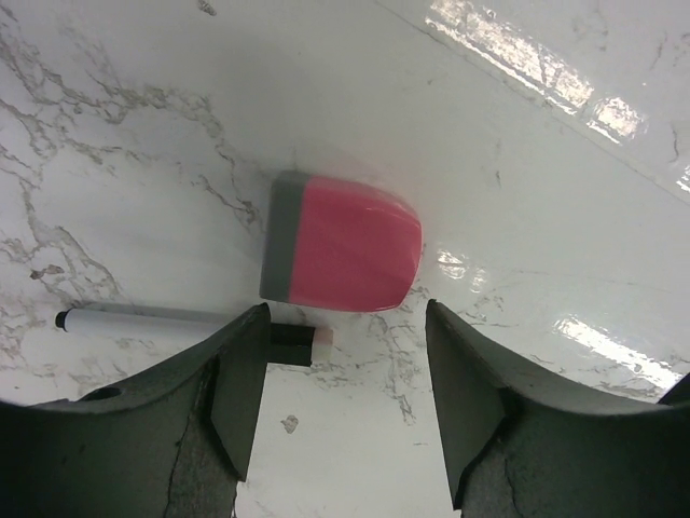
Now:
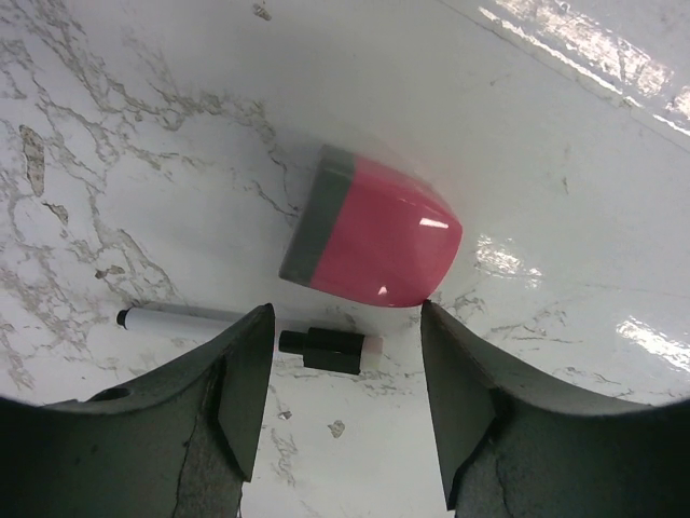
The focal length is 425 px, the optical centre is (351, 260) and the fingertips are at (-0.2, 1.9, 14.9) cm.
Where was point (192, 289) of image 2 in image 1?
[138, 288]
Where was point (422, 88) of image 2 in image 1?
[364, 86]
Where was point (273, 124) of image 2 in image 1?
[219, 119]
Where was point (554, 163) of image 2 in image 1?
[488, 158]
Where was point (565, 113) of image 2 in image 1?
[495, 112]
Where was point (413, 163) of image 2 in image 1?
[360, 158]
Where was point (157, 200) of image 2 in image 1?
[99, 195]
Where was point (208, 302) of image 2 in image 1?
[156, 300]
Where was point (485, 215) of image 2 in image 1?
[427, 207]
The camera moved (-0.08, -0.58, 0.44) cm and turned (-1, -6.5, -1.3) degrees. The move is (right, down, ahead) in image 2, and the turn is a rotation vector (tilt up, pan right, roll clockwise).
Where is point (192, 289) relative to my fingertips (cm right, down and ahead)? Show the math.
In image 1: (138, 288)
Lens distortion: small
With the camera's turn undone = (138, 288) rotated by (1, 6.5, 1.3) degrees = (195, 275)
Shift in y = 275 - 289 = -14 px
Pixels from centre = 275 - 260 = 15 px
Depth = (focal length * move down - pixels from centre * move ahead) / shift = (425 * (-0.58) - 15 * 0.44) / (-14) = (-246.5 - 6.6) / (-14) = -253.1 / (-14) = 18.1 cm
Right of the camera = (x - centre x) * depth / focal length = (192 - 351) * 18.1 / 425 = -6.8 cm
Down from the camera = (y - centre y) * depth / focal length = (289 - 260) * 18.1 / 425 = 1.2 cm
Offset = (right, down, depth) - fingertips = (-6.8, 1.2, 18.1) - (-0.2, 1.9, 14.9) = (-6.6, -0.7, 3.2) cm
Between the fingers? no
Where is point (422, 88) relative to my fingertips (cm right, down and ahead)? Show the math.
In image 1: (364, 86)
Lens distortion: small
With the camera's turn undone = (364, 86) rotated by (1, 6.5, 1.3) degrees = (417, 76)
Shift in y = 76 - 88 = -12 px
Pixels from centre = 76 - 260 = -184 px
Depth = (focal length * move down - pixels from centre * move ahead) / shift = (425 * (-0.58) - (-184) * 0.44) / (-12) = (-246.5 - (-80.96)) / (-12) = -165.54 / (-12) = 13.8 cm
Right of the camera = (x - centre x) * depth / focal length = (422 - 351) * 13.8 / 425 = 2.3 cm
Down from the camera = (y - centre y) * depth / focal length = (88 - 260) * 13.8 / 425 = -5.6 cm
Offset = (right, down, depth) - fingertips = (2.3, -5.6, 13.8) - (-0.2, 1.9, 14.9) = (2.5, -7.5, -1.1) cm
Between the fingers? no
